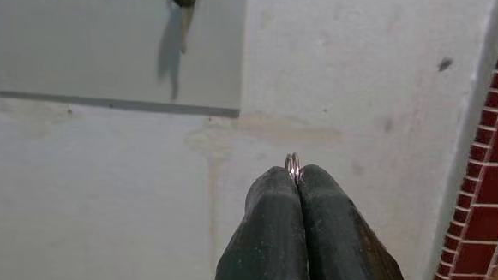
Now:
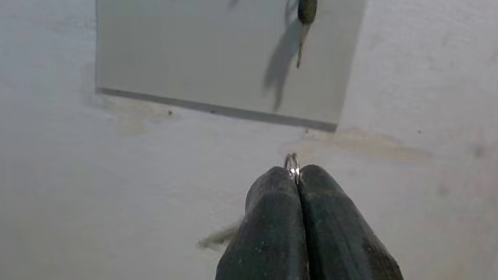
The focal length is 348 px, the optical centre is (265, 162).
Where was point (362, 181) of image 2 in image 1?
hidden
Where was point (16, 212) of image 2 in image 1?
out of view
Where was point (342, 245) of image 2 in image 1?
on the gripper
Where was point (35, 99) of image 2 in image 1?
out of view
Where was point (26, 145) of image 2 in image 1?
out of view
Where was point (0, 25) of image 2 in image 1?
out of view
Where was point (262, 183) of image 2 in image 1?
on the gripper
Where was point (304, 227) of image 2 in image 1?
on the gripper
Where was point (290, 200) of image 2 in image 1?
on the gripper
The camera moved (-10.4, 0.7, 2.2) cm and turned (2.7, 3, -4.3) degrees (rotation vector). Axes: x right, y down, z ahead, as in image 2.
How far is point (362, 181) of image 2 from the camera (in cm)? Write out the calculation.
Match in image 1: hidden, so can't triangulate
Estimated depth: about 41.0 cm
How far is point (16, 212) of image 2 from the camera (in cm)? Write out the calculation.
Match in image 1: out of view, so can't triangulate
Estimated depth: about 45.3 cm
